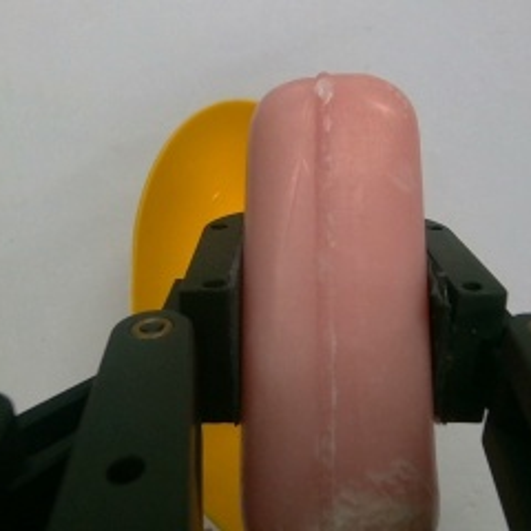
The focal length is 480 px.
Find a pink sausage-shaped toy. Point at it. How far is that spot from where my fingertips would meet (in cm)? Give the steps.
Where the fingertips would meet: pixel (313, 244), depth ≈ 10.8 cm
Pink sausage-shaped toy: pixel (339, 454), depth ≈ 6.7 cm
Forward = object depth − fingertip depth = 6.7 − 10.8 = -4.1 cm
Right of the fingertips ≈ 0.2 cm
Down from the fingertips ≈ 3.1 cm
Straight-line distance = √(forward² + right² + down²) = √((-4.1)² + 0.2² + 3.1²) = 5.1 cm
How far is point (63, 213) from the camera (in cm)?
19.3
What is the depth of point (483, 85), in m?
0.217
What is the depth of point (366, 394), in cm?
7.0
